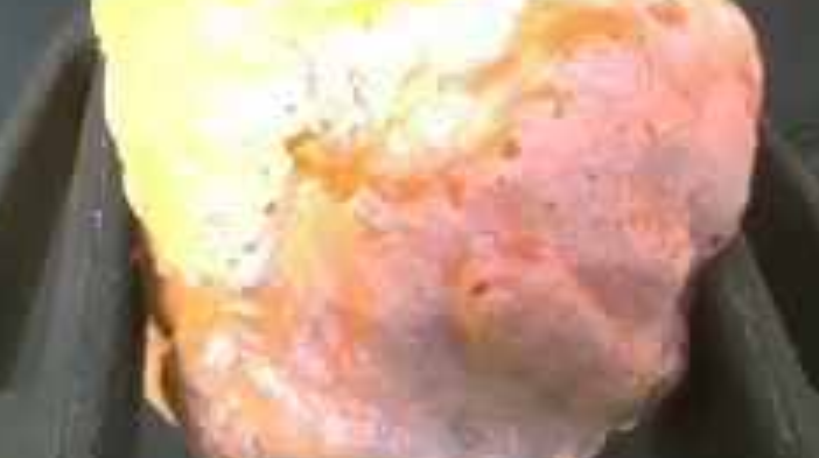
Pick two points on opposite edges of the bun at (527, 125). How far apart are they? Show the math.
True size ~ 4.8 cm
Edge pixels: (123, 186), (760, 91)
Apparent size = sqrt((760 - 123)**2 + (186 - 91)**2) = 644 px
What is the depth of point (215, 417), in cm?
8.5
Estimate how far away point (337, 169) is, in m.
0.076
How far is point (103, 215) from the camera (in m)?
0.090
